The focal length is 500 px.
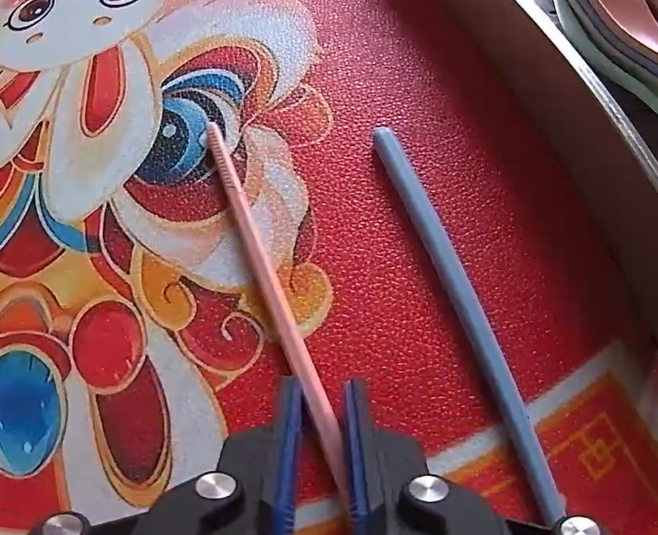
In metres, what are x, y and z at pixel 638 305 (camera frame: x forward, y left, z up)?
(0.142, -0.102, -0.013)

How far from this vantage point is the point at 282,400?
110 millimetres

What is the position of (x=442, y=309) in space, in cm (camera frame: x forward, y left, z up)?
(14.0, -3.2, -1.2)

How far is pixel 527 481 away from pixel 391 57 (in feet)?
0.51

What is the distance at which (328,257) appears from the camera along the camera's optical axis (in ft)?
0.48

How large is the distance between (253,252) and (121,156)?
0.06 metres

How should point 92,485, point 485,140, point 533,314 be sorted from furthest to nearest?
point 485,140 > point 533,314 > point 92,485

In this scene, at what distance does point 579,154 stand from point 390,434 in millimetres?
112

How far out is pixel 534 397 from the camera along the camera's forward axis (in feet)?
0.43

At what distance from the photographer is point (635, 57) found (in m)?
0.15

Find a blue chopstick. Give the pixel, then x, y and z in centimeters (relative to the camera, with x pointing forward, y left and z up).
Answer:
[452, 284], at (13.7, -3.5, -0.5)

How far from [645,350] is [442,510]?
0.10m

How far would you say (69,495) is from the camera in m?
0.12

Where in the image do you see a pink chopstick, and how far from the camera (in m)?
[266,271], 0.143 m

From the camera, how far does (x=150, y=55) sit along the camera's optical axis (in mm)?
178

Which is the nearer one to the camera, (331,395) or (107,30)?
(331,395)

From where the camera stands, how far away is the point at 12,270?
0.463 ft

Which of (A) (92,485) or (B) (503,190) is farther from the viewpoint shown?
(B) (503,190)

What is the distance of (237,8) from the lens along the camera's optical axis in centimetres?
18.9
